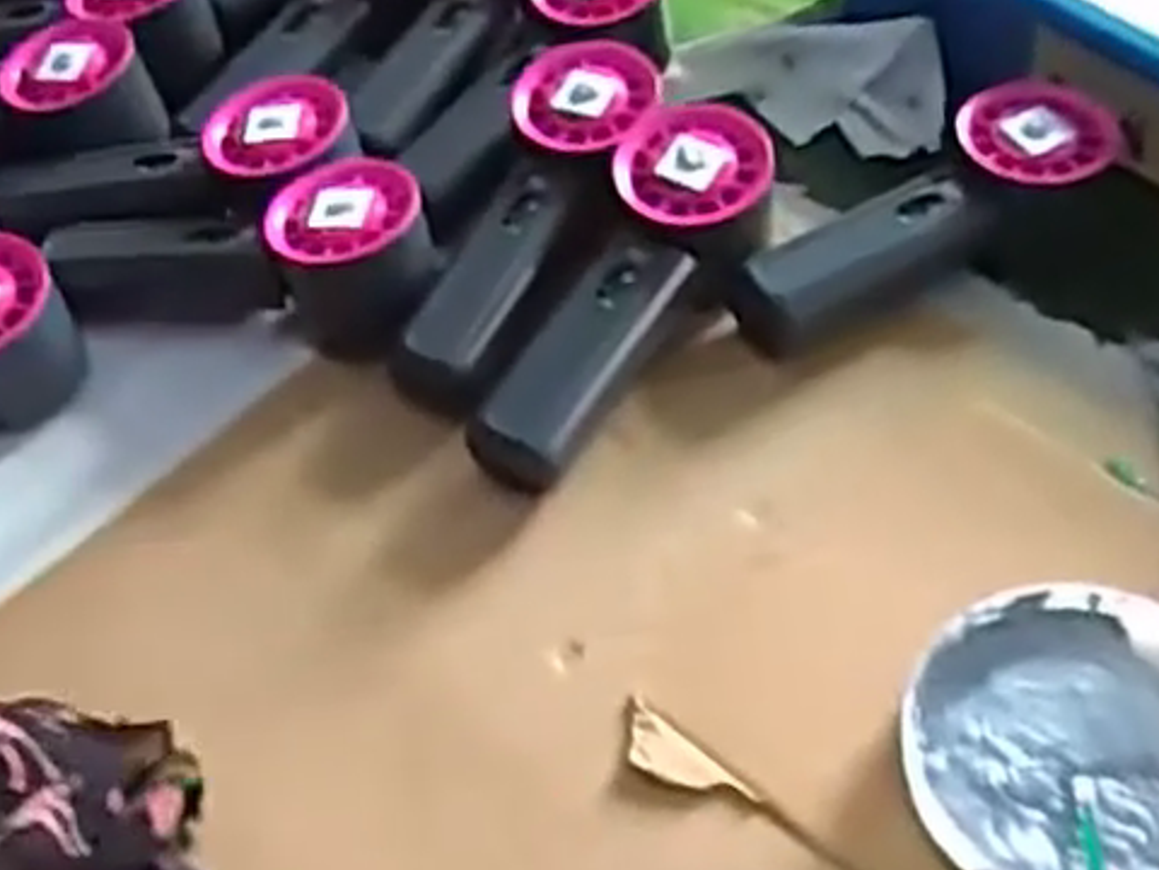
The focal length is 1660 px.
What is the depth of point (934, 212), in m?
0.593
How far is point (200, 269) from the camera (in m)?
0.610
